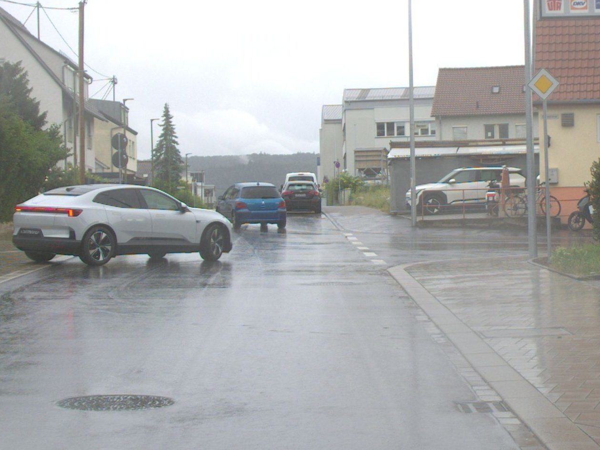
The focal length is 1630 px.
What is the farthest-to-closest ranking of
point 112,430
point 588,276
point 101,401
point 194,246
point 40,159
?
point 40,159 → point 194,246 → point 588,276 → point 101,401 → point 112,430

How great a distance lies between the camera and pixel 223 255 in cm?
3304

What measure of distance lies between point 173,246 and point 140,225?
1.00m

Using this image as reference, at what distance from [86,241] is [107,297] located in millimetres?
1209

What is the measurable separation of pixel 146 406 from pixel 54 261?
65.5 feet

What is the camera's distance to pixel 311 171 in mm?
77100

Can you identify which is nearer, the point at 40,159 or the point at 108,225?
the point at 108,225

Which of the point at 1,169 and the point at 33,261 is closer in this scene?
the point at 33,261

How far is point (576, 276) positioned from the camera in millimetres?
23882

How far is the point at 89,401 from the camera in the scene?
1136 cm

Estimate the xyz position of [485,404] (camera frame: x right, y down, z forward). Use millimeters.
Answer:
(1292, 1241, 11333)

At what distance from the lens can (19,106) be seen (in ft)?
160

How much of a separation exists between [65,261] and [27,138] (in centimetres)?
1780

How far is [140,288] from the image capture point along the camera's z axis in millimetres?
31555

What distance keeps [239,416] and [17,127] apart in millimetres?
37090

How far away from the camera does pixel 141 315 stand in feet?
104

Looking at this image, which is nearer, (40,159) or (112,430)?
(112,430)

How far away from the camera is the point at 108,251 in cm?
3096

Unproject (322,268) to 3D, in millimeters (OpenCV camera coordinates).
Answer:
(967, 1870, 70706)

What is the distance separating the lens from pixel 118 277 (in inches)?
1228

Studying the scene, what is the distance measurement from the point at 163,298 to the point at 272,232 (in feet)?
67.6

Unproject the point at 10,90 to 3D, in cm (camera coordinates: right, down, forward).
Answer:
(-866, -399, 4879)

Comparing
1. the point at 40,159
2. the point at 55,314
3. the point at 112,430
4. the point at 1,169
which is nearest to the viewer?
the point at 112,430
